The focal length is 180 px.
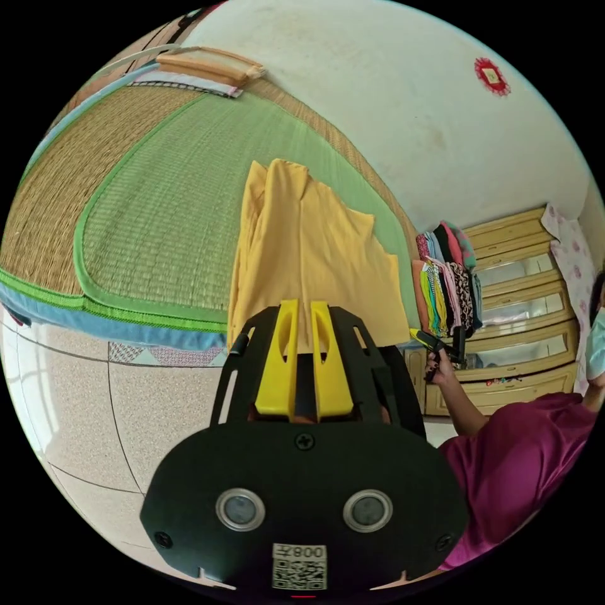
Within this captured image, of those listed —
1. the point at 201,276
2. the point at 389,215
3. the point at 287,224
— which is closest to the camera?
the point at 201,276

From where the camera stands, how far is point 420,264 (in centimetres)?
118.7

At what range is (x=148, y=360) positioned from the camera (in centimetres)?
67.8

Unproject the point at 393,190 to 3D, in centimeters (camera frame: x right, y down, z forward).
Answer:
(90.8, -118.2, 142.5)

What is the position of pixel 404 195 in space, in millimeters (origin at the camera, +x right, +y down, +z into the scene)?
(1064, -1176, 1462)

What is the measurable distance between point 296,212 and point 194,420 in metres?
1.13

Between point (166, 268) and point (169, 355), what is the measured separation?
793 mm

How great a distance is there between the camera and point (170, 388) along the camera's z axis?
72.8 centimetres

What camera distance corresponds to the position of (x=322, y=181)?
0.60m

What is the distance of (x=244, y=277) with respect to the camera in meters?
0.31

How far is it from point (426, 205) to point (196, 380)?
8.683 ft

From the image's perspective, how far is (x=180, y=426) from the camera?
70.8 cm

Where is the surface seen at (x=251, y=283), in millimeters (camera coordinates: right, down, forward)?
(-93, -42, 306)

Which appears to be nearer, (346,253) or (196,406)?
(346,253)

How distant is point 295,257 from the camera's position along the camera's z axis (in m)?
0.41

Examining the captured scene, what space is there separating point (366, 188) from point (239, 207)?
0.96 m

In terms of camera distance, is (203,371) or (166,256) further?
(203,371)

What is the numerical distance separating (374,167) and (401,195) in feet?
1.63

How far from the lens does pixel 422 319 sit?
114.0 centimetres

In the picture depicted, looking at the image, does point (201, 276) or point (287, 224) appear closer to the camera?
point (201, 276)

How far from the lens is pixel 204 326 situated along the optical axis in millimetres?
260

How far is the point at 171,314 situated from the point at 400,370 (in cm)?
74.2

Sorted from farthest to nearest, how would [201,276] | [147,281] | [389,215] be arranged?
[389,215], [201,276], [147,281]
